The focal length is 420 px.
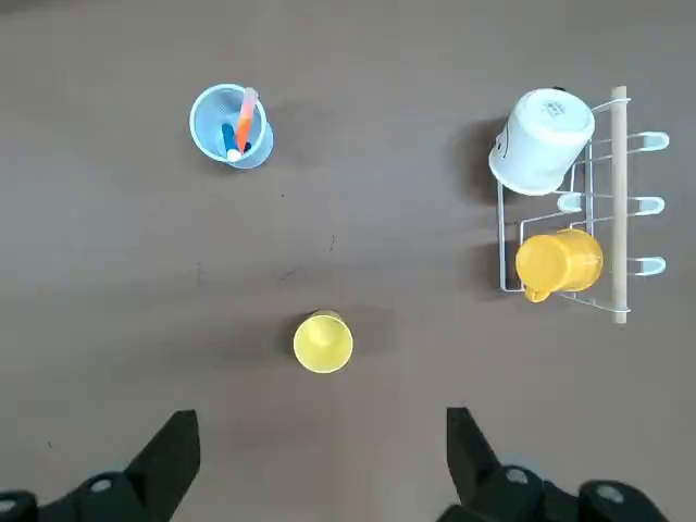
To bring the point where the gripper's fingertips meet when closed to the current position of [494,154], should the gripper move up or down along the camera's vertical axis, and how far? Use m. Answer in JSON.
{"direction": "up", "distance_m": 0.188}

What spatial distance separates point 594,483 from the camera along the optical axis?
9.3cm

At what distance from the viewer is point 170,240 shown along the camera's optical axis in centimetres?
60.7

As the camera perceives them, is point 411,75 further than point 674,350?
No

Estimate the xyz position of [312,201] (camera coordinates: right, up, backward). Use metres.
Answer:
(-0.053, 0.088, -0.604)

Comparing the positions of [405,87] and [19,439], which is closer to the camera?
[405,87]

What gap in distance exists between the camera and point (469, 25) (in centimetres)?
58.0

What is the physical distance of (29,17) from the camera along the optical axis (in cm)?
57.0

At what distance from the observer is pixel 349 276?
2.021 ft

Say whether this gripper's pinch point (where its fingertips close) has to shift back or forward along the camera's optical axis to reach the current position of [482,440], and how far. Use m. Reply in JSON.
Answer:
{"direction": "back", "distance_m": 0.044}

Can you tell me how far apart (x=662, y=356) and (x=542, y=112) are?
0.445m

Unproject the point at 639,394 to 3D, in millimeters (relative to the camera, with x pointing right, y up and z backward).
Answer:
(446, -202, -641)

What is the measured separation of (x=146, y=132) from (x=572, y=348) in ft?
2.292

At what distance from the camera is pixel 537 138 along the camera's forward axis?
0.445 m

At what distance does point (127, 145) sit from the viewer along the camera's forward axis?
1.938 ft

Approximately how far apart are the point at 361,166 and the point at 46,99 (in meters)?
0.450

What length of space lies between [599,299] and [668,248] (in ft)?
0.410

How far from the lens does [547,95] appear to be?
46.6 centimetres

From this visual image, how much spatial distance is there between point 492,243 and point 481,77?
0.234 m

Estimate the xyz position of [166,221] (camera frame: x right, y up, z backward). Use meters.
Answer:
(-0.262, 0.060, -0.603)

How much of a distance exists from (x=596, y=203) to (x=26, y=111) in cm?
81.9

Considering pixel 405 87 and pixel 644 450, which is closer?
pixel 405 87

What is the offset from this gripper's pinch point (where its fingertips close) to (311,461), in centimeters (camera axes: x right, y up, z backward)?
(-5.0, -25.2, -49.0)

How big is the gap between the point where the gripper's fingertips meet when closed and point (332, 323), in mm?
448

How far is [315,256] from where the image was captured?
61.2 cm
